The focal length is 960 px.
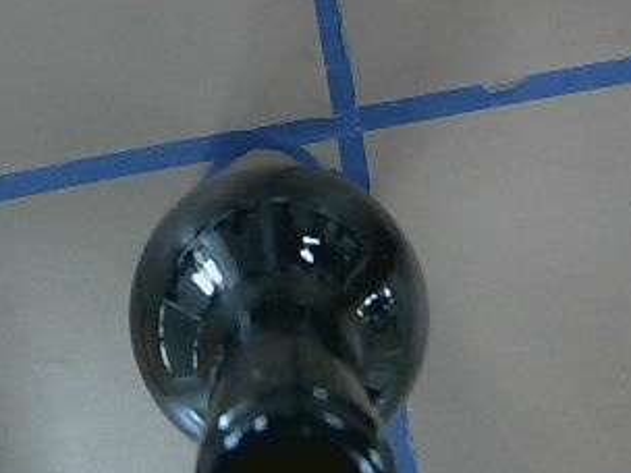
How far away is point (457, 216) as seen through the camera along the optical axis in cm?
38.4

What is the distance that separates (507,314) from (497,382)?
0.092 ft

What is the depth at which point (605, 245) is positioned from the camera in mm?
389

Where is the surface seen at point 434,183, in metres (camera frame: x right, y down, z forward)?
(0.047, -0.021, 0.381)

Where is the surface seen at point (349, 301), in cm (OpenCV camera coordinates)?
(0.7, 1.4, 21.3)

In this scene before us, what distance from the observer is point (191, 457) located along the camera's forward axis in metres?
0.394

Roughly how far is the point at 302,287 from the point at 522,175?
199mm

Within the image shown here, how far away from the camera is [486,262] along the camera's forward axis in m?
0.388

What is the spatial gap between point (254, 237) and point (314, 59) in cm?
17.1

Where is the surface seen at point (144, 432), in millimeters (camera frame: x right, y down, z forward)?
(-69, 79, 391)

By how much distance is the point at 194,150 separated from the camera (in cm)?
37.2

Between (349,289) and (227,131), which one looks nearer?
(349,289)

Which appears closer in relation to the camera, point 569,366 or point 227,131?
point 227,131

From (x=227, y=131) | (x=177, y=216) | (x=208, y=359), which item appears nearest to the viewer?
(x=208, y=359)

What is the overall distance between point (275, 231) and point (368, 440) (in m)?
0.082

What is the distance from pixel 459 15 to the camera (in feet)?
1.213

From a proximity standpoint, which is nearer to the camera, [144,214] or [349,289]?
[349,289]

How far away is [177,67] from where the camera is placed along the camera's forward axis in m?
0.366

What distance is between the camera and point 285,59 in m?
0.368

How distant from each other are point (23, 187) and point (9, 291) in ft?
0.139

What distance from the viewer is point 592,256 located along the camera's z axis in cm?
39.0

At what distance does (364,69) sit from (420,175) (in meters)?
0.047

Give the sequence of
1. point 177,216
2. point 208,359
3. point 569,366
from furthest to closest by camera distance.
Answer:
point 569,366 > point 177,216 > point 208,359
